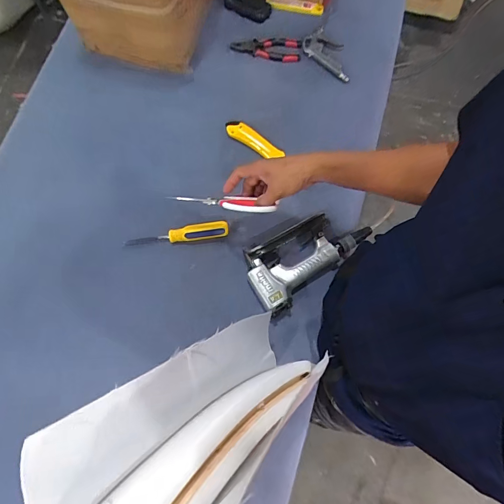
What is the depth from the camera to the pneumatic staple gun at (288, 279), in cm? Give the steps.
Opposite edges: (267, 311), (367, 226)
True size parallel to the image plane ~ 24.7 cm
Size in the image = sqrt((367 - 267)**2 + (311 - 226)**2) = 131 px
Focal length ~ 350 px
Distance = focal length * true size / size in the image = 350 * 24.7 / 131 = 66.0 cm
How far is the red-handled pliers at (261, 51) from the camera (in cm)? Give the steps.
Opposite edges: (229, 47), (299, 53)
True size parallel to the image plane ~ 15.5 cm
Size in the image = sqrt((299 - 229)**2 + (53 - 47)**2) = 70 px
Distance = focal length * true size / size in the image = 350 * 15.5 / 70 = 77.5 cm
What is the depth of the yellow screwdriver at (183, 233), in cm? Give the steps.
Opposite edges: (126, 242), (229, 228)
True size parallel to the image plane ~ 20.2 cm
Size in the image = sqrt((229 - 126)**2 + (242 - 228)**2) = 104 px
Distance = focal length * true size / size in the image = 350 * 20.2 / 104 = 68.0 cm
